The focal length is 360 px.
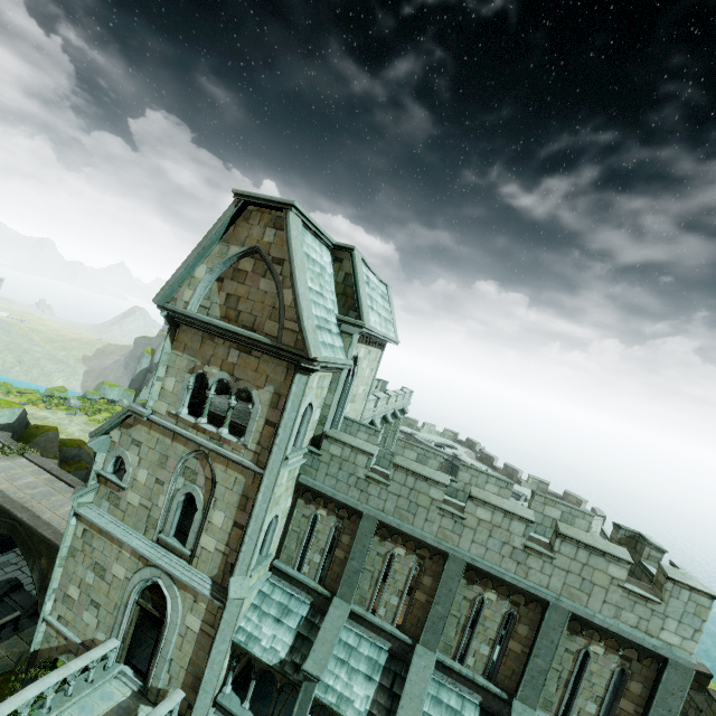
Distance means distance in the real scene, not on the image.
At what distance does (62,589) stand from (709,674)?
2584 cm

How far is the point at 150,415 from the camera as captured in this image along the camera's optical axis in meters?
13.4

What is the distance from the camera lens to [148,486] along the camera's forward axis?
13.4m

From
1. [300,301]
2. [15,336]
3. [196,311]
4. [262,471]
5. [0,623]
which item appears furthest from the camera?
[15,336]

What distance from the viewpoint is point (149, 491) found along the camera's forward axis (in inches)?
525

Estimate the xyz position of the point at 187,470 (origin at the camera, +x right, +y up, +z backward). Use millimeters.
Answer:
(-6184, -4075, -12977)

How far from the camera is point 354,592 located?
13047 millimetres

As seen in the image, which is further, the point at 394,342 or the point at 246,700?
the point at 394,342

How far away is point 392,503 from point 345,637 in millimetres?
5127

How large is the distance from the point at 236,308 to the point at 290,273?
2660 millimetres

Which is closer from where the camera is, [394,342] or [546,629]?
[546,629]

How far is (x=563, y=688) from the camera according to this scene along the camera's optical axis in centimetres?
1113

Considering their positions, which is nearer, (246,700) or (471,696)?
(471,696)

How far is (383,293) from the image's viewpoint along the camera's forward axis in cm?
1864

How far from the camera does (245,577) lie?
12.0 meters

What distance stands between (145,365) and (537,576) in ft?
201

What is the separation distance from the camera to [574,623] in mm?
11141

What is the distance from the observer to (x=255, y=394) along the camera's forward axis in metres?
12.2

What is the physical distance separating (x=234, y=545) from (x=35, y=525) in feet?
45.3

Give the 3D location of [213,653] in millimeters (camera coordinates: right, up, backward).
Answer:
(-4736, -9673, -11703)

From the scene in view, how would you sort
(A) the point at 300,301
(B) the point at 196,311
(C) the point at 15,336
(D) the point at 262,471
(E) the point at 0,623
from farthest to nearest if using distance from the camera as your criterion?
(C) the point at 15,336
(E) the point at 0,623
(B) the point at 196,311
(D) the point at 262,471
(A) the point at 300,301

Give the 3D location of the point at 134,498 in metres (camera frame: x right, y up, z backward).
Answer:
(-8.44, -5.31, -13.53)

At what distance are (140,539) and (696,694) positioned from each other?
22387 mm
